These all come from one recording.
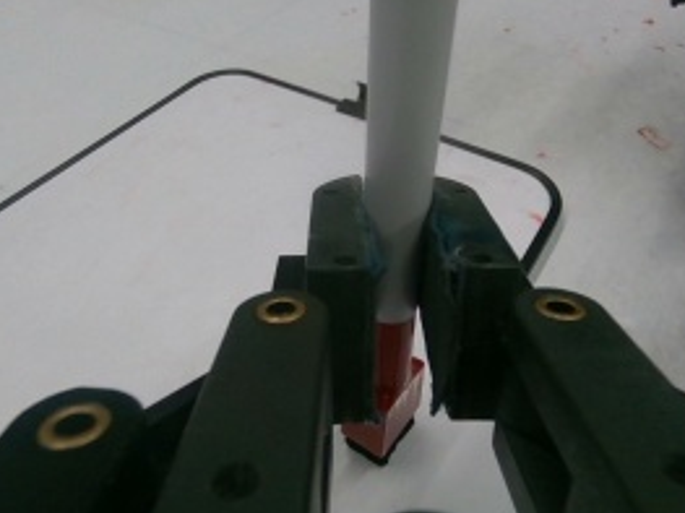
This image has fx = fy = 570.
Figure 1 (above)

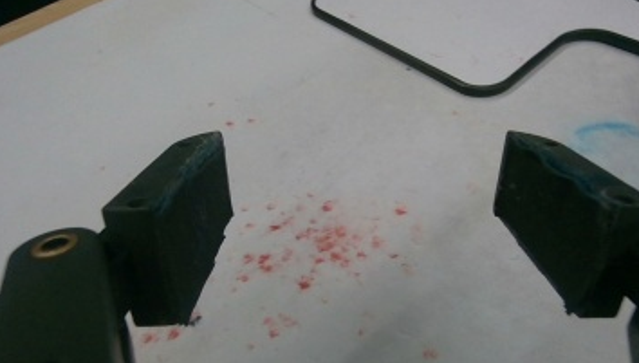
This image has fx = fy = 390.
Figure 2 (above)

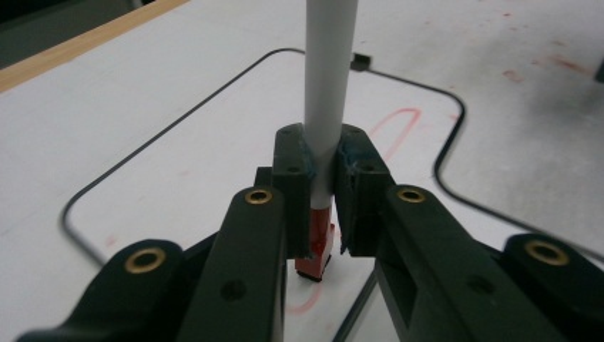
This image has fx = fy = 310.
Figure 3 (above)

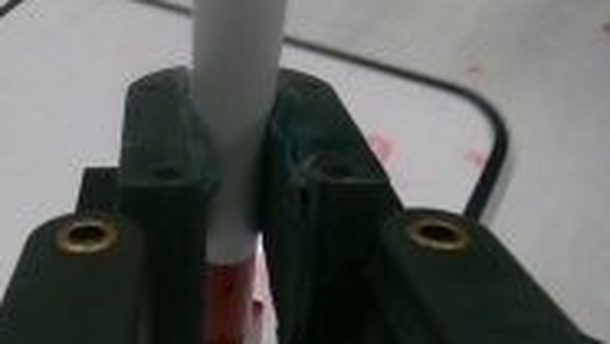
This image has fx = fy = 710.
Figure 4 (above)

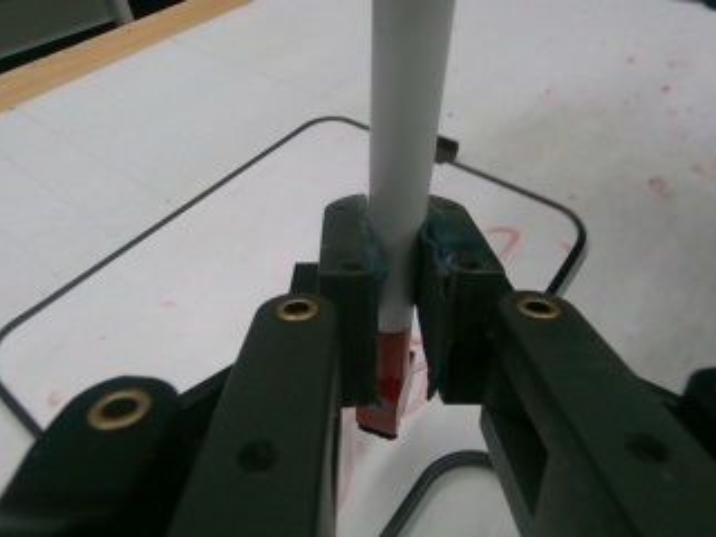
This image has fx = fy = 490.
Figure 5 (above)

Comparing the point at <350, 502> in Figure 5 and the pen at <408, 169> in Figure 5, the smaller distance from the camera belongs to the pen at <408, 169> in Figure 5.
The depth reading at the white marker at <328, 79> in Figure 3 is 82 mm.
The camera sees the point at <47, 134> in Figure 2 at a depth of 246 mm.
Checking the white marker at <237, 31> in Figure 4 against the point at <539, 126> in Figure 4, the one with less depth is the white marker at <237, 31> in Figure 4.
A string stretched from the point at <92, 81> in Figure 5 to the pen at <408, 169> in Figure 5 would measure 318 mm.
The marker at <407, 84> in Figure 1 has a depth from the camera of 81 mm.
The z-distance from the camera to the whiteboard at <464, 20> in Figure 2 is 234 mm.
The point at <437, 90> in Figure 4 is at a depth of 198 mm.
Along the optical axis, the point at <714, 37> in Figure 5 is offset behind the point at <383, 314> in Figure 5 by 245 mm.
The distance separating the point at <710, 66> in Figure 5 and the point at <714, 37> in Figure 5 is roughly 51 mm.
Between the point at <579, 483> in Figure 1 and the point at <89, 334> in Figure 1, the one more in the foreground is the point at <579, 483> in Figure 1.
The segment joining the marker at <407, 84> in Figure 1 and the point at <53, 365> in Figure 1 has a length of 121 mm.
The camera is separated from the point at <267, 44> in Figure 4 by 90 mm.
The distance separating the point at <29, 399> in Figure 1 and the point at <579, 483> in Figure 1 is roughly 134 mm.
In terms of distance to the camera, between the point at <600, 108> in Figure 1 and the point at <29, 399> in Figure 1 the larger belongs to the point at <600, 108> in Figure 1.
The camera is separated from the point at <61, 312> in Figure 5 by 192 mm.
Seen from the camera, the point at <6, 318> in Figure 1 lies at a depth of 160 mm.
